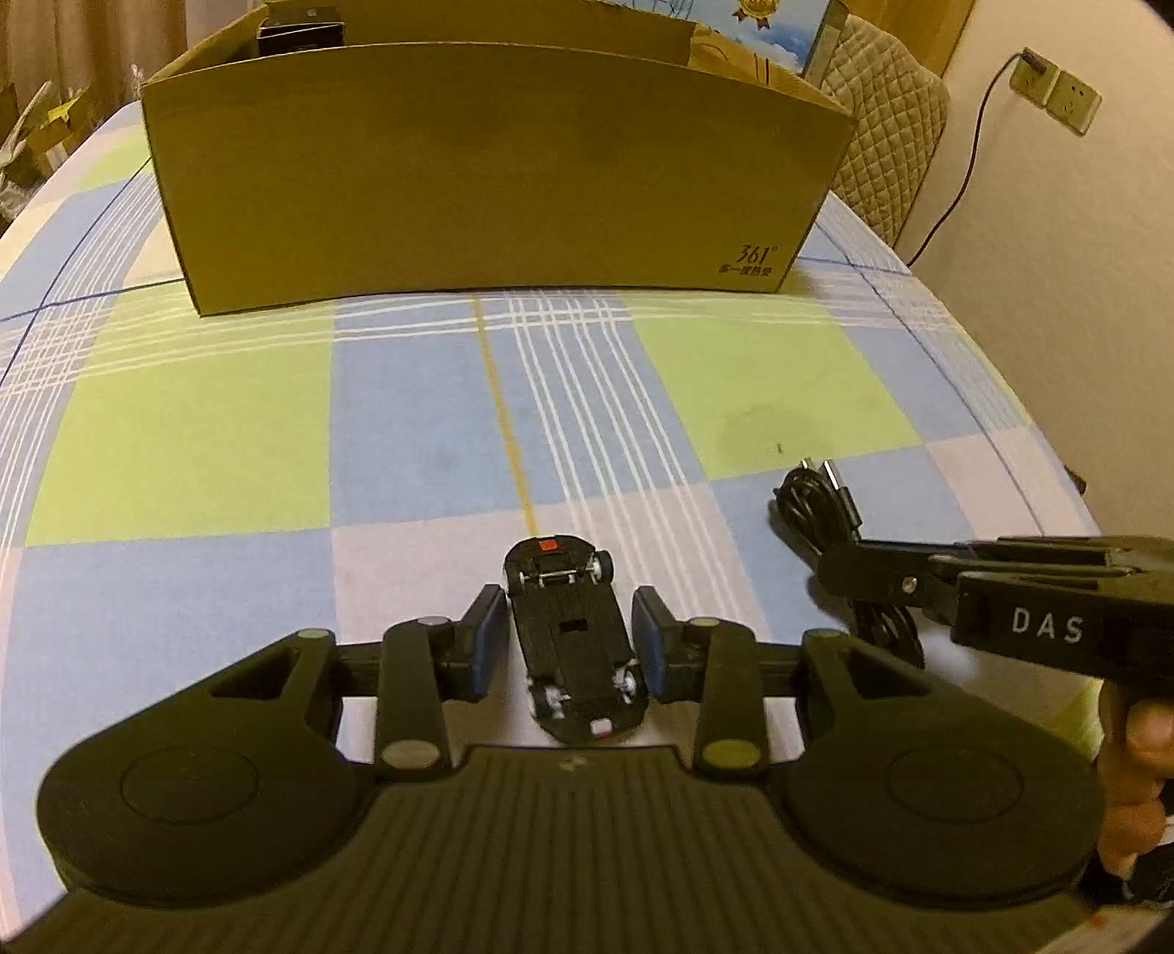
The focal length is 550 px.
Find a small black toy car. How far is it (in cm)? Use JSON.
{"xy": [588, 693], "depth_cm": 13.3}
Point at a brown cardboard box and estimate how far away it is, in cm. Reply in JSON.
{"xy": [470, 144], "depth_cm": 19.7}
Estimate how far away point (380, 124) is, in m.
0.177
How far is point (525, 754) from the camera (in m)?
0.061
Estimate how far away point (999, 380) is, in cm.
33.1
